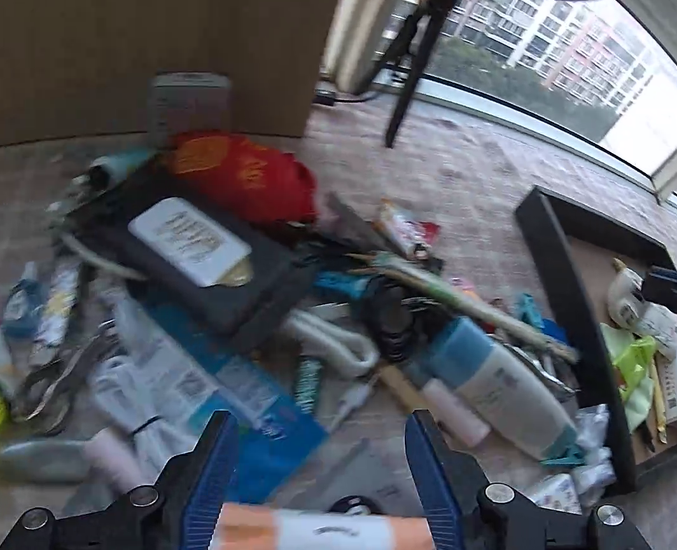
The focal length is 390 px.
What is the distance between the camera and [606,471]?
0.221 metres

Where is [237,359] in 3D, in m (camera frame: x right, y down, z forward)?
(-0.056, 0.046, 0.207)

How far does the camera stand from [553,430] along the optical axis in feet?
0.768

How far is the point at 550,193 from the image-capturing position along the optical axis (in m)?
0.381

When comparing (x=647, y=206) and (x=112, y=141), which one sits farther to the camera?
(x=647, y=206)

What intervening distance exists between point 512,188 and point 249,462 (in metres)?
0.423

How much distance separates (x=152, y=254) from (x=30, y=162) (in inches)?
7.81

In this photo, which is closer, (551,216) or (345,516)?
(345,516)

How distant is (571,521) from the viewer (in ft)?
0.203

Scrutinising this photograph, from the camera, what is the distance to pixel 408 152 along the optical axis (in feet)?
1.329

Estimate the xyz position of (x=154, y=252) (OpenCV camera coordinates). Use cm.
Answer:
(-10.0, -1.4, 19.7)

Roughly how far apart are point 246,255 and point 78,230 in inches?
4.18

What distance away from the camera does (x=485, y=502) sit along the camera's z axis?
67 millimetres

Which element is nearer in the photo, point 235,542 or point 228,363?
point 235,542

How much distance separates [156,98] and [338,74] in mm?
247

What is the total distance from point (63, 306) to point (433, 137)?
0.418 meters

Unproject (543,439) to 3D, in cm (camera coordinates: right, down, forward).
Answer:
(14.9, 11.4, 23.6)

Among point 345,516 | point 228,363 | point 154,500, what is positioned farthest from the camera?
point 228,363

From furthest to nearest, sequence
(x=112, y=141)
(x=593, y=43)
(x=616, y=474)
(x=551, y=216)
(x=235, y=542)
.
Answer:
(x=593, y=43) > (x=551, y=216) > (x=112, y=141) > (x=616, y=474) > (x=235, y=542)

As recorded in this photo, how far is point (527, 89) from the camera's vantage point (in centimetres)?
54.2

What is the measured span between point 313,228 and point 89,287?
0.151 m

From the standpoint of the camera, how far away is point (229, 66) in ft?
0.947

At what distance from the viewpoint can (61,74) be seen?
23.7 centimetres
